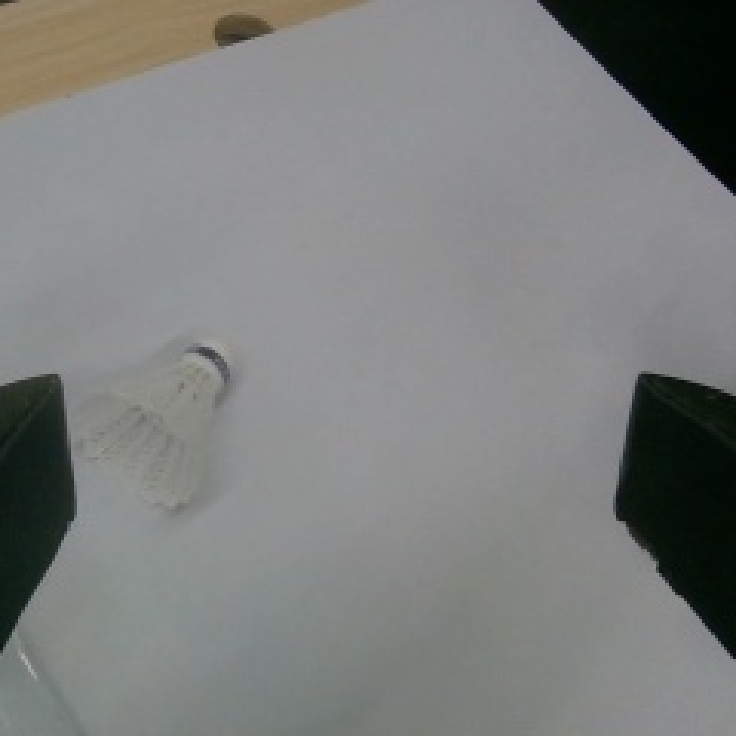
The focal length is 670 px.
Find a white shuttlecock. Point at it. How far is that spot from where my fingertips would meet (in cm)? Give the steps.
Where the fingertips would meet: at (340, 406), depth ≈ 11.2 cm
White shuttlecock: at (142, 421), depth ≈ 31.5 cm
Ahead = object depth − fingertip depth = 31.5 − 11.2 = 20.3 cm
Right of the fingertips ≈ -7.4 cm
Down from the fingertips ≈ 1.9 cm
Total distance = √(ahead² + right² + down²) = √(20.3² + (-7.4)² + 1.9²) = 21.7 cm
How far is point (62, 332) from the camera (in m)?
0.32
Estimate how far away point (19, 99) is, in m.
0.40
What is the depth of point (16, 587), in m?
0.08
